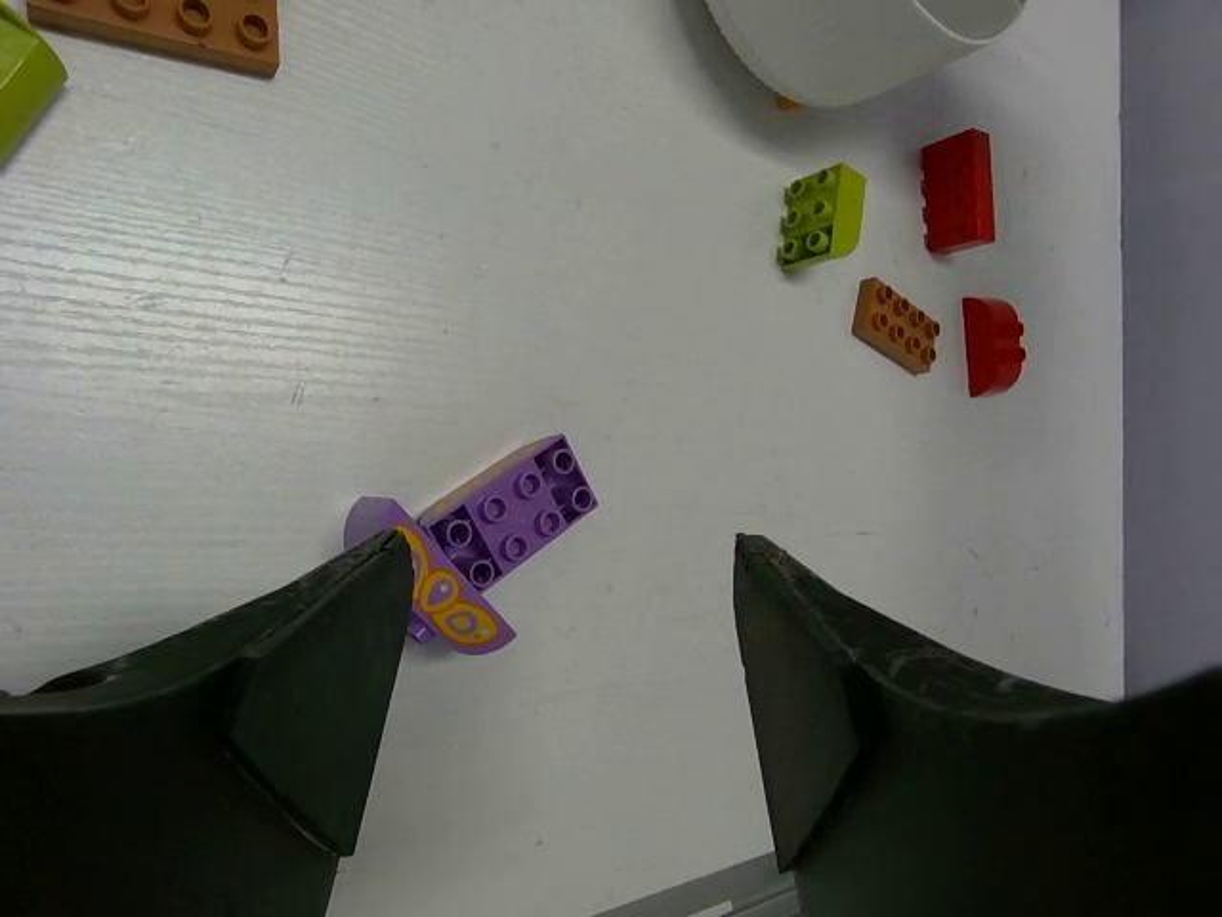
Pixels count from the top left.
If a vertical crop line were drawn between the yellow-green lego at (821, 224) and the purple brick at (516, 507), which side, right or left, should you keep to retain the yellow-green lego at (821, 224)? Right
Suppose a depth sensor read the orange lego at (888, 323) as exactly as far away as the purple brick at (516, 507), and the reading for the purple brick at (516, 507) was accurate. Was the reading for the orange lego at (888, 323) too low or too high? Too low
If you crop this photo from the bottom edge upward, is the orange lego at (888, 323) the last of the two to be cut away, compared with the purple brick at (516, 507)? Yes
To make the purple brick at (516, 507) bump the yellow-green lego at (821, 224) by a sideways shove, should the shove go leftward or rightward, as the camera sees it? Rightward
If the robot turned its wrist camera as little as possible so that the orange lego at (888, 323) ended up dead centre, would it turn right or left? Right
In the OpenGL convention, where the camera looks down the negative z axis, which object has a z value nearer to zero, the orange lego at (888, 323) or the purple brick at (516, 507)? The purple brick
